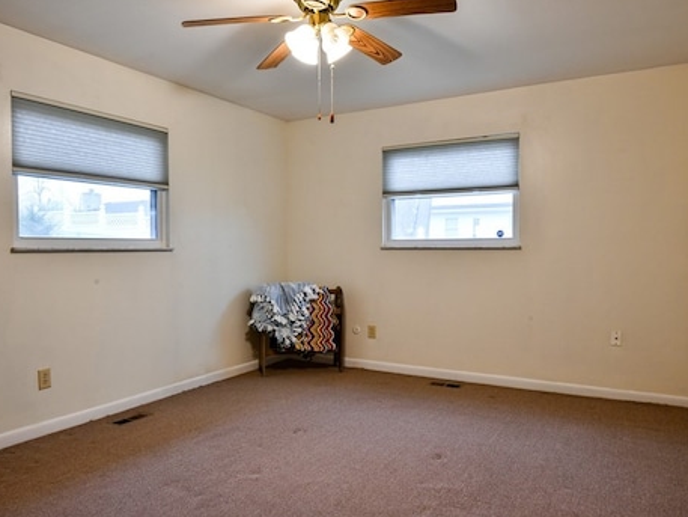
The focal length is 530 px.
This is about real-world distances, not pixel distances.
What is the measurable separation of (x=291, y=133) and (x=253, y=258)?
130cm

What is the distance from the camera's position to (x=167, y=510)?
2126 mm

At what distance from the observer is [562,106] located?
390 cm

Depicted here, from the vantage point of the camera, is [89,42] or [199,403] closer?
[89,42]

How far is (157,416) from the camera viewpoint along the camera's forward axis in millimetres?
3290

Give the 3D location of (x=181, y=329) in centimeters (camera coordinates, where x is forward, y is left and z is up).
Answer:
(386, 121, -53)

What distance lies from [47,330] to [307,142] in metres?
2.85

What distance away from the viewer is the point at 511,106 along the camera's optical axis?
4.07 m

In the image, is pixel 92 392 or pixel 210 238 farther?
pixel 210 238

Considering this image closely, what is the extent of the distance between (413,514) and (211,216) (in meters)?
2.77

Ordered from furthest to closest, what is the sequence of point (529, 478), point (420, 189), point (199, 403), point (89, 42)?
1. point (420, 189)
2. point (199, 403)
3. point (89, 42)
4. point (529, 478)

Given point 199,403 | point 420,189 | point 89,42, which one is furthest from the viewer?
point 420,189

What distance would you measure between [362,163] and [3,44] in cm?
279

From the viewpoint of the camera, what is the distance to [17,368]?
2805 mm

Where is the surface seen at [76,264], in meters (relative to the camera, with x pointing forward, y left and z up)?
(3.12, 1.63, -0.04)

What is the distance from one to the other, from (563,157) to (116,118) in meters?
3.12

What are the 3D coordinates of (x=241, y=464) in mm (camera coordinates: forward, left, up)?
(2570, 508, -1018)

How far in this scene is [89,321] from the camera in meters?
3.20

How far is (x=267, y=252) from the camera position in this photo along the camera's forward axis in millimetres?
4801

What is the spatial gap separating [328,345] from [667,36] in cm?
312

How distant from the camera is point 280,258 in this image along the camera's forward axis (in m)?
5.00

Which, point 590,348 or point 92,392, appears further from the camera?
point 590,348

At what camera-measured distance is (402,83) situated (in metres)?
3.86
